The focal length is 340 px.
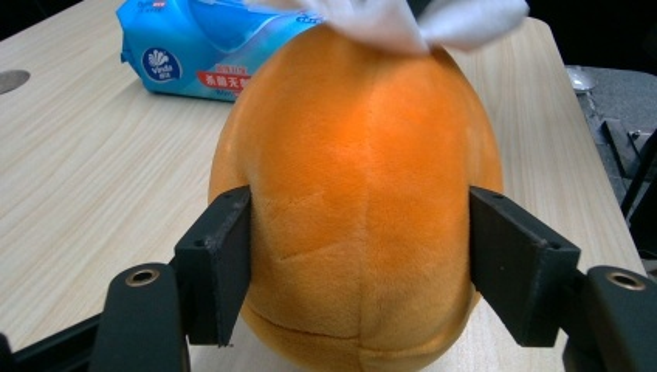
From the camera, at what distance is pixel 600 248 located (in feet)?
0.59

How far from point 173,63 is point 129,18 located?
44 mm

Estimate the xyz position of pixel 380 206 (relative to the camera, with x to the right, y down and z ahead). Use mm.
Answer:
(11, 5, 74)

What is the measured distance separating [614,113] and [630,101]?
5.04 inches

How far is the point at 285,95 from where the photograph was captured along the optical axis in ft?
0.28

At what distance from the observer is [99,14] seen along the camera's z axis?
0.43m

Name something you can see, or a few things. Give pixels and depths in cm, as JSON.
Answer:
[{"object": "orange plush", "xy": [360, 192], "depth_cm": 7.4}]

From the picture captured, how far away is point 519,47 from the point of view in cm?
33.6

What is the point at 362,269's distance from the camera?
0.07 metres

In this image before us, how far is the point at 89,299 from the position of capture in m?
0.17

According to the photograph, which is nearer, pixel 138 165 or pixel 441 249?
pixel 441 249

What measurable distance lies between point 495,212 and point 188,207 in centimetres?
18.2

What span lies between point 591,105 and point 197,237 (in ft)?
5.46

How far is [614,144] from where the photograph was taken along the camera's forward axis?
3.820ft

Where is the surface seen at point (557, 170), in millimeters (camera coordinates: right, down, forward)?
(152, -11, 222)

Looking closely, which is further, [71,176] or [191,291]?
[71,176]

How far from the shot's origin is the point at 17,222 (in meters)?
0.21

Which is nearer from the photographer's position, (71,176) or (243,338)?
(243,338)
